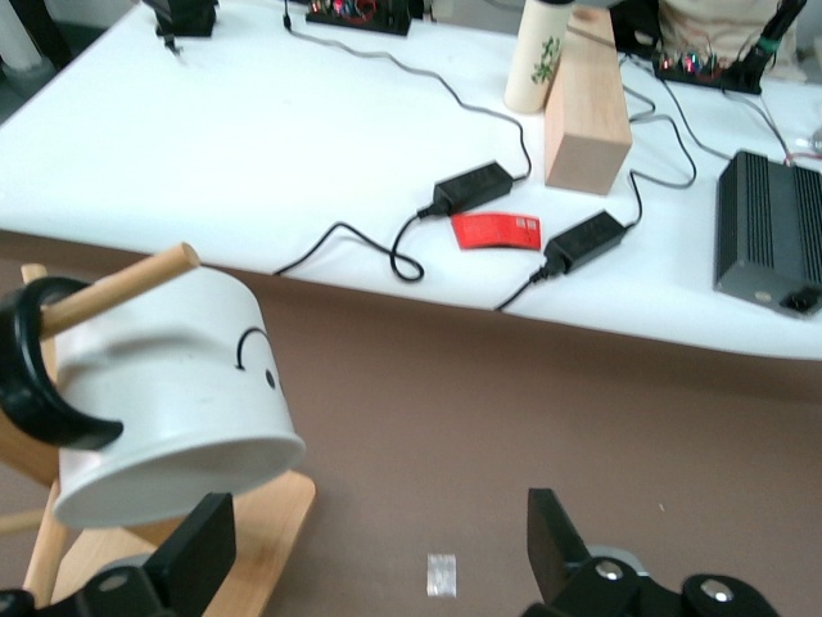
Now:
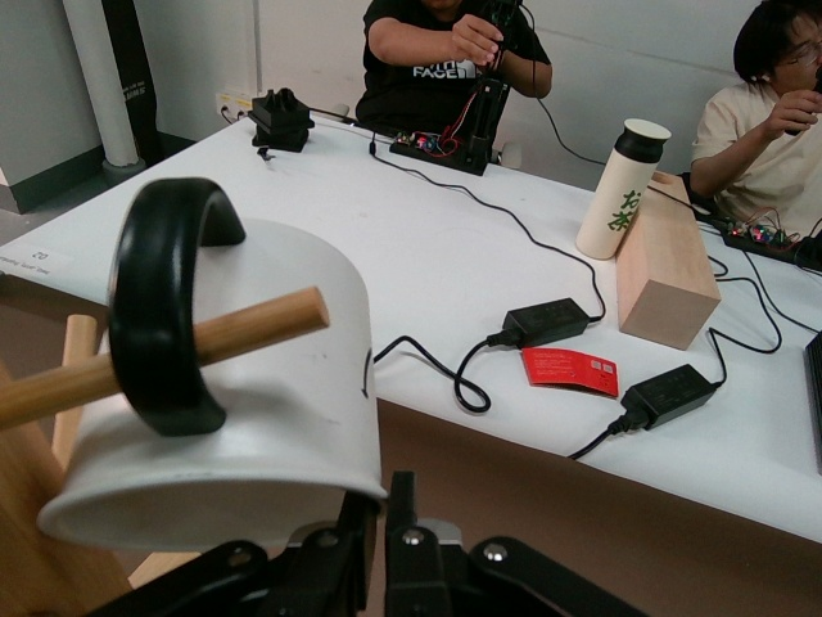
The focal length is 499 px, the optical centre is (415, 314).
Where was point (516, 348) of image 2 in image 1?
[447, 217]
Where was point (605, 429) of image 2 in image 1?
[527, 281]
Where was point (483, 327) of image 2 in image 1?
[414, 200]
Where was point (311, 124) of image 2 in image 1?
[214, 2]
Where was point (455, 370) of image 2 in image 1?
[390, 247]
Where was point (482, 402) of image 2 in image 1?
[416, 273]
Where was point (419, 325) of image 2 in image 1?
[353, 209]
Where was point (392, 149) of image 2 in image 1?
[308, 19]
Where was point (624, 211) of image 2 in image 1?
[545, 61]
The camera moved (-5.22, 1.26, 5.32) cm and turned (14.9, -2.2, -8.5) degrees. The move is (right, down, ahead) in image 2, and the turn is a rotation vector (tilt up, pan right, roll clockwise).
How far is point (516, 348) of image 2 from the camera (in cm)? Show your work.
Match in image 1: (447, 217)
Lens distortion: small
Corrected for the turn = (447, 217) rotated by (-14.9, 2.2, 8.5) degrees = (470, 355)
Disparity in x = 470 - 516 = -46 px
Pixels from centre = 470 - 415 = 55 px
Depth = (focal length × move right - pixels from centre × move ahead) / disparity = (499 × (-5.22) - 55 × 5.32) / (-46) = (-2604.78 - 292.6) / (-46) = -2897.38 / (-46) = 63.0 cm
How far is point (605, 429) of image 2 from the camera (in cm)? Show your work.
Match in image 1: (527, 281)
Lens distortion: small
Corrected for the turn = (527, 281) rotated by (-14.9, 2.2, 8.5) degrees = (544, 431)
Disparity in x = 544 - 605 = -61 px
Pixels from centre = 544 - 415 = 129 px
Depth = (focal length × move right - pixels from centre × move ahead) / disparity = (499 × (-5.22) - 129 × 5.32) / (-61) = (-2604.78 - 686.28) / (-61) = -3291.06 / (-61) = 54.0 cm
